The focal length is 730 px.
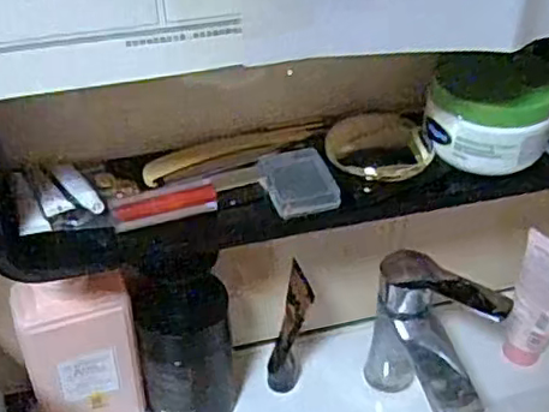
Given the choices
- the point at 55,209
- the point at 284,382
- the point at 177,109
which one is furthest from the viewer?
the point at 284,382

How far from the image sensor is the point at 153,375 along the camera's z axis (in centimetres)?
65.1

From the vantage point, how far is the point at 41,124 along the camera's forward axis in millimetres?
560

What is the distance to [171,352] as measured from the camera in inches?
24.91

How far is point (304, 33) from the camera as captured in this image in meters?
0.38

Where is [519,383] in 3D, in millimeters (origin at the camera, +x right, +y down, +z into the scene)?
(263, 191, 777)

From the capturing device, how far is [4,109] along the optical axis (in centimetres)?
54.3

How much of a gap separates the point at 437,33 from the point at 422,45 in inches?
0.39

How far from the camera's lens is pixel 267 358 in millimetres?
718

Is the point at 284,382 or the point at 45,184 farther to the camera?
the point at 284,382

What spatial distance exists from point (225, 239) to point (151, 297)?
9.0cm

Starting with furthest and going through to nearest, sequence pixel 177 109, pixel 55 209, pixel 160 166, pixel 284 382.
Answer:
pixel 284 382 > pixel 177 109 > pixel 160 166 > pixel 55 209

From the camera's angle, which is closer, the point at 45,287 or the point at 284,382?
the point at 45,287

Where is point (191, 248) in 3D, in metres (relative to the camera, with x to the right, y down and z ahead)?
(-0.065, 0.033, 0.571)

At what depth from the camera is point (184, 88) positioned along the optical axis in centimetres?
60.9

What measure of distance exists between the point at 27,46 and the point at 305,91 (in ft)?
1.04

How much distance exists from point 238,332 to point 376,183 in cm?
24.3

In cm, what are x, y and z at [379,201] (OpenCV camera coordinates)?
(7.6, -0.3, 53.1)

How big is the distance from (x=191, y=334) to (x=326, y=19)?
0.34 m

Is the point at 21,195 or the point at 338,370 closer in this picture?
the point at 21,195

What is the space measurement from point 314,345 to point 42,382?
0.27 meters

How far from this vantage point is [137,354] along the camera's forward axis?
632 mm

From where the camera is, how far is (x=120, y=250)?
0.56 m
